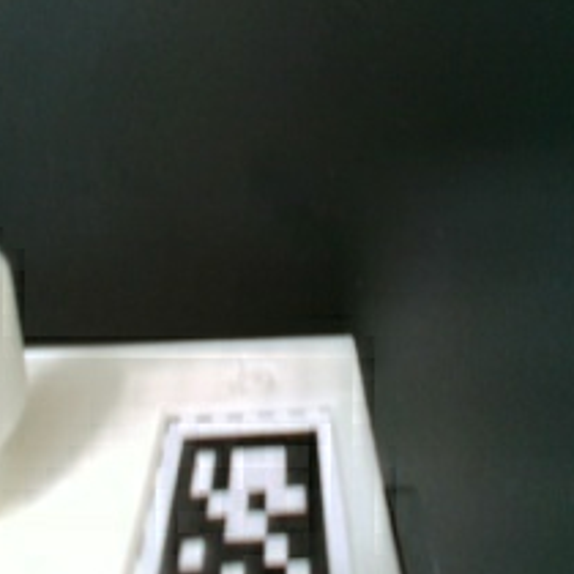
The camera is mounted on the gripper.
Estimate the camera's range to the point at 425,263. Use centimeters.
10cm.
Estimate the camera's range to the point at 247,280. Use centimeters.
9cm.
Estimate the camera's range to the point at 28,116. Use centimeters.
9cm.
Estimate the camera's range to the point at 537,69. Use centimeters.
9cm.
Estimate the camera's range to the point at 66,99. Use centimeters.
9cm.
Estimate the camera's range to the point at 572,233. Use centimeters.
10cm.
